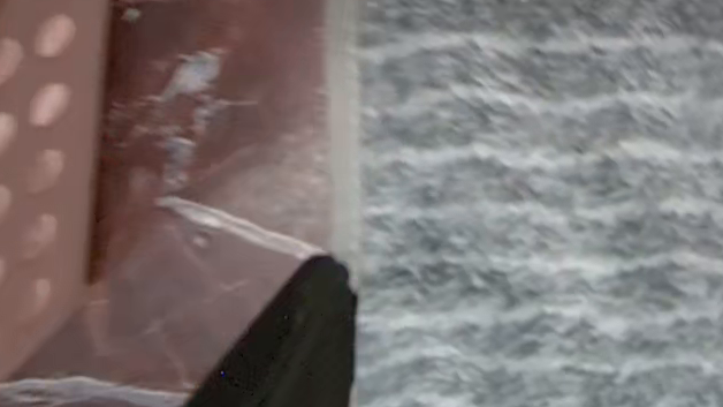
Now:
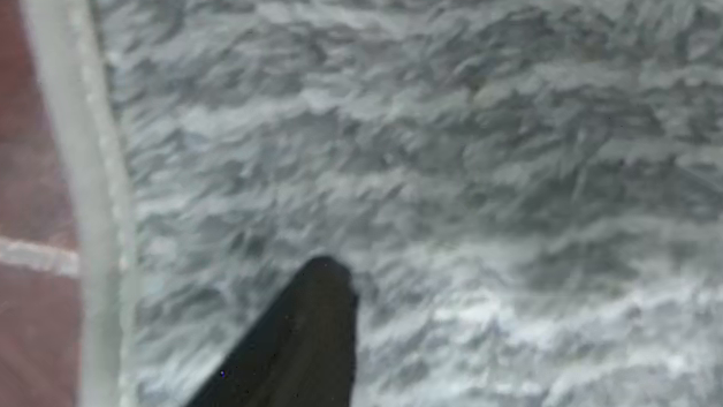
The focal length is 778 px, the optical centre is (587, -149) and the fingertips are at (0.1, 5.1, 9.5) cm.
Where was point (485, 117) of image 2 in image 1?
[586, 173]
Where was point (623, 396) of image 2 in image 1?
[670, 387]
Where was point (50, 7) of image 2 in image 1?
[339, 77]
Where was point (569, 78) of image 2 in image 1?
[642, 152]
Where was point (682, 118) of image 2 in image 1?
[716, 186]
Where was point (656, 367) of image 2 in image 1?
[694, 367]
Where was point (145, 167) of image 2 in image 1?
[375, 184]
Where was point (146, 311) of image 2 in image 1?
[366, 279]
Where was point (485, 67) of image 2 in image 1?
[588, 139]
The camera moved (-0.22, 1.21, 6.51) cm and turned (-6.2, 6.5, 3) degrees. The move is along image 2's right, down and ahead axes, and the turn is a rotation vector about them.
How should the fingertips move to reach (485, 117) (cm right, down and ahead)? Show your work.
In image 1: (586, 173)
Lens distortion: small, but non-square pixels can throw off triangulation
Depth by eye ≈ 12.1 cm
Right of the camera ≈ -1.6 cm
Down from the camera ≈ 3.9 cm
From the fingertips = (right, down, depth) − fingertips = (-1.6, 3.9, 12.1) − (0.1, 5.1, 9.5) = (-1.7, -1.2, 2.6) cm
Between the fingers? no
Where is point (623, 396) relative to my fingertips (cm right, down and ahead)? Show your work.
In image 1: (670, 387)
Lens distortion: small
Without the rotation = (670, 387) rotated by (6.2, -6.5, -3) degrees = (603, 265)
Disparity in y = 265 − 396 = -131 px
Pixels from centre = 265 − (-149) = 414 px
Depth = (focal length × move down − pixels from centre × move ahead) ÷ disparity = (778 × 1.21 − 414 × 6.51) ÷ (-131) = (941.38 − 2695.14) ÷ (-131) = -1753.76 ÷ (-131) = 13.4 cm
Right of the camera ≈ 0.6 cm
Down from the camera ≈ 8.8 cm
From the fingertips = (right, down, depth) − fingertips = (0.6, 8.8, 13.4) − (0.1, 5.1, 9.5) = (0.5, 3.7, 3.9) cm
Between the fingers? no
